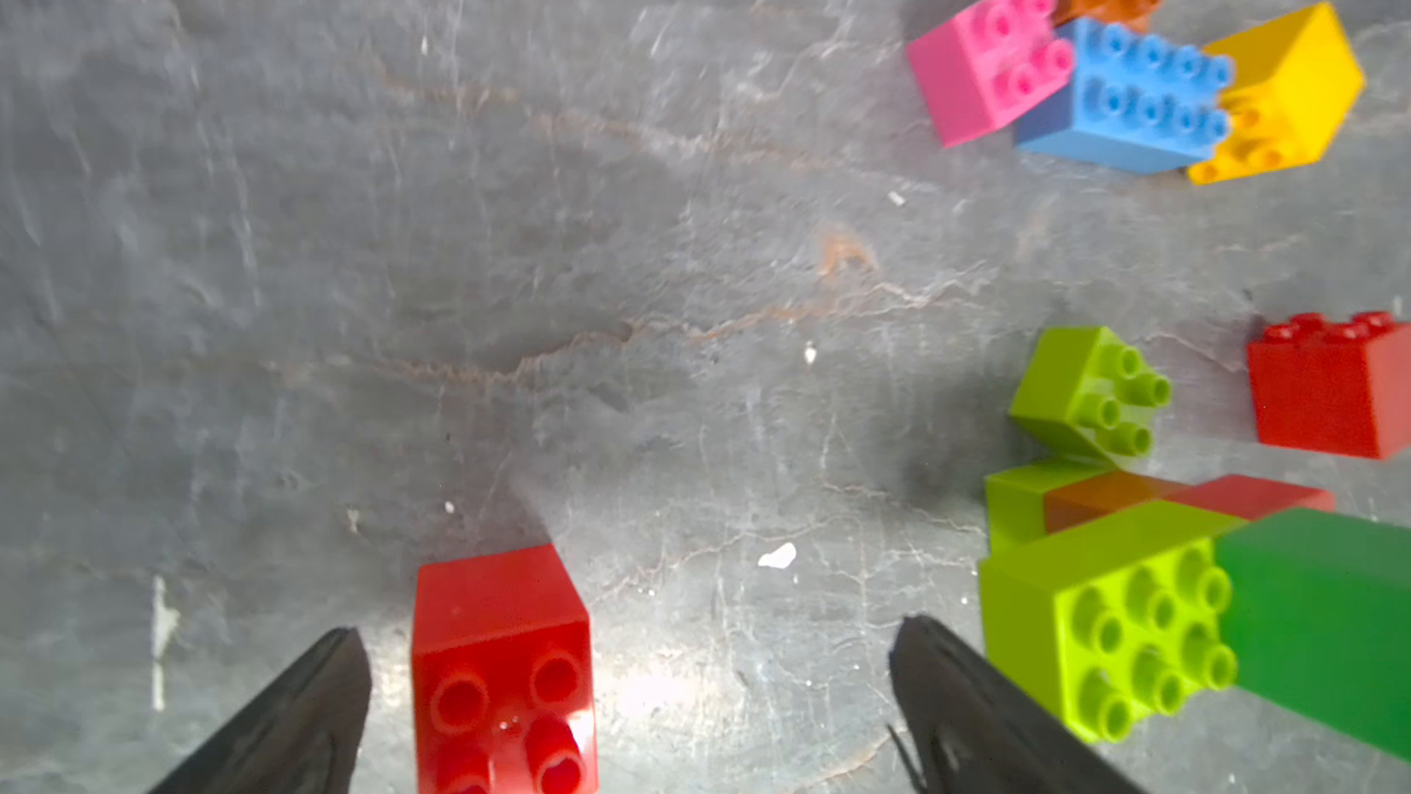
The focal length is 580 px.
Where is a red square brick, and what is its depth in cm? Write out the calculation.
Pixel: (506, 689)
Edge pixels: (412, 696), (592, 686)
Span in the image = sqrt((592 - 412)^2 + (696 - 686)^2) = 180 px
Actual span ≈ 3.1 cm
Depth = focal length * actual span / span in the image = 580 * 3.1 / 180 = 10.0 cm
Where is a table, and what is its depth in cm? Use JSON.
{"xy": [251, 257], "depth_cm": 12.3}
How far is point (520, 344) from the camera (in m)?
0.140
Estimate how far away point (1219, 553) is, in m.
0.128
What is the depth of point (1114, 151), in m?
0.186
